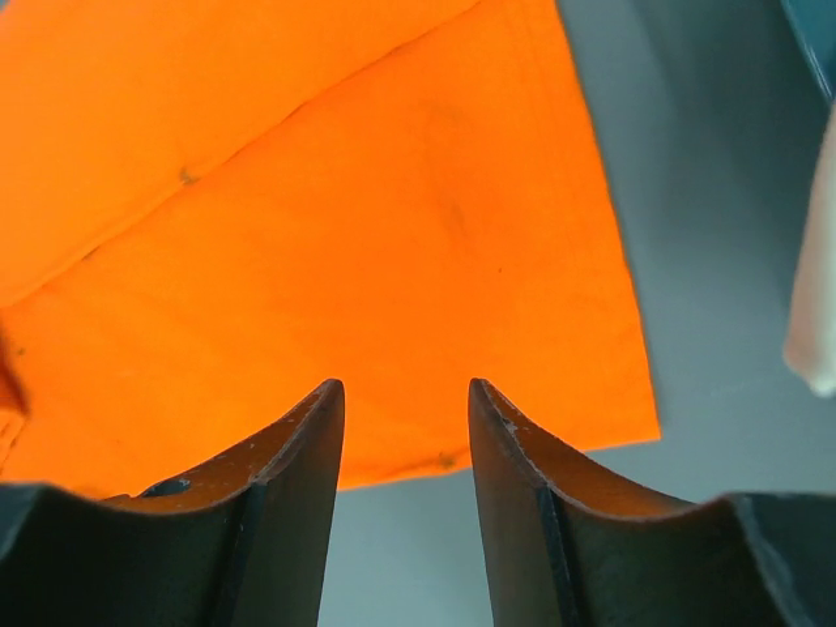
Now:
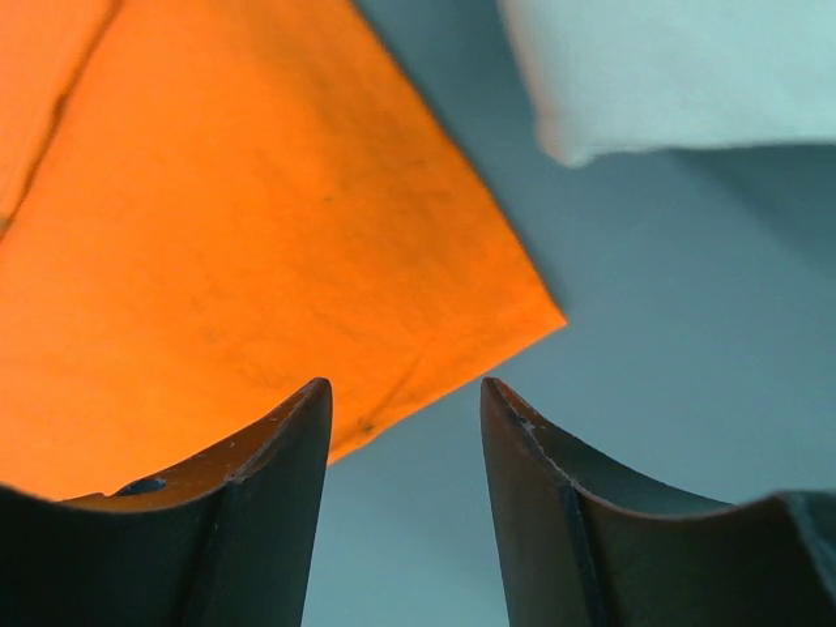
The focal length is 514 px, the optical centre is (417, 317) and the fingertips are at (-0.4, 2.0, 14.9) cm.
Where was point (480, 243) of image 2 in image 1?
[615, 352]
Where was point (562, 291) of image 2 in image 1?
[666, 413]
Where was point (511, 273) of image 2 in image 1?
[630, 384]
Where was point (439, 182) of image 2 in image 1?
[603, 293]
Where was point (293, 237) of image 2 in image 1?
[454, 289]
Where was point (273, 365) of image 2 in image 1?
[386, 383]
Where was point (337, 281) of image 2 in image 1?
[476, 337]
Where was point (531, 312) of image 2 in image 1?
[634, 420]
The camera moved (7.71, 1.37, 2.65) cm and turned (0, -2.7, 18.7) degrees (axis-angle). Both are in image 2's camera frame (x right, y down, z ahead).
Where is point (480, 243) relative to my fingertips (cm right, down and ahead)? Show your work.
In image 1: (615, 352)
Lens distortion: small
With the camera's turn undone = (615, 352) rotated by (0, 2.7, -18.7) degrees = (644, 282)
Disparity in x = 644 - 480 = 164 px
Pixels from centre = 644 - 417 = 227 px
Depth = (focal length * move right - pixels from centre * move ahead) / disparity = (514 * 7.71 - 227 * 2.65) / 164 = (3962.94 - 601.55) / 164 = 3361.39 / 164 = 20.5 cm
Right of the camera = (x - centre x) * depth / focal length = (480 - 417) * 20.5 / 514 = 2.5 cm
Down from the camera = (y - centre y) * depth / focal length = (243 - 317) * 20.5 / 514 = -3.0 cm
From the fingertips = (right, down, depth) - fingertips = (2.5, -3.0, 20.5) - (-0.4, 2.0, 14.9) = (2.9, -5.0, 5.6) cm
Would closing now pinch that exact spot? no
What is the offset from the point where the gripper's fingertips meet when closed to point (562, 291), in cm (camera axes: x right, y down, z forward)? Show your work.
In image 1: (666, 413)
Lens distortion: small
With the camera's turn undone = (666, 413) rotated by (0, 2.7, -18.7) degrees = (715, 324)
Disparity in x = 715 - 562 = 153 px
Pixels from centre = 715 - 417 = 298 px
Depth = (focal length * move right - pixels from centre * move ahead) / disparity = (514 * 7.71 - 298 * 2.65) / 153 = (3962.94 - 789.7) / 153 = 3173.24 / 153 = 20.7 cm
Right of the camera = (x - centre x) * depth / focal length = (562 - 417) * 20.7 / 514 = 5.8 cm
Down from the camera = (y - centre y) * depth / focal length = (291 - 317) * 20.7 / 514 = -1.0 cm
From the fingertips = (right, down, depth) - fingertips = (5.8, -1.0, 20.7) - (-0.4, 2.0, 14.9) = (6.2, -3.0, 5.8) cm
Would closing now pinch that exact spot? no
